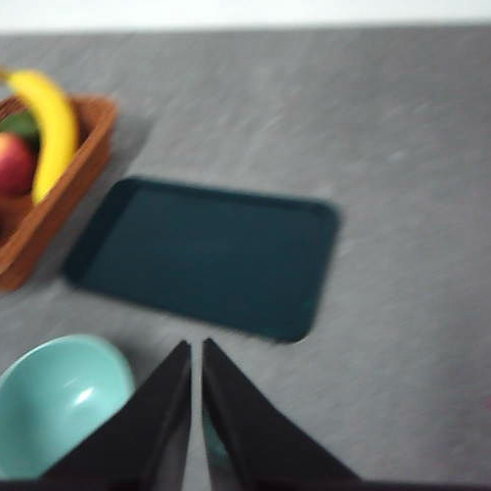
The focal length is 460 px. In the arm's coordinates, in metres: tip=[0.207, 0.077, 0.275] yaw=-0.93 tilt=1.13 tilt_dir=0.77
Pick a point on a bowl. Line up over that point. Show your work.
Bowl: pixel (52, 408)
Where the gripper would land: below the picture
Error right in the picture ~ -0.193 m
Error up in the picture ~ 0.105 m
Picture right, in the arm's axes = (cos(yaw), sin(yaw)) = (cos(-0.93), sin(-0.93)) = (0.598, -0.802)
Picture up, in the arm's axes = (-sin(yaw), cos(yaw)) = (0.802, 0.598)
Move = error right * picture right + error up * picture up = -0.193 * (0.598, -0.802) + 0.105 * (0.802, 0.598) = (-0.031, 0.218) m
New position = tip + move = (0.207, 0.077) + (-0.031, 0.218) = (0.176, 0.295) m
Distance to move = sqrt((-0.031)**2 + 0.218**2) = 0.220 m
Lined up to begin with (within 0.02 m)? 0.220 >= 0.02, so no
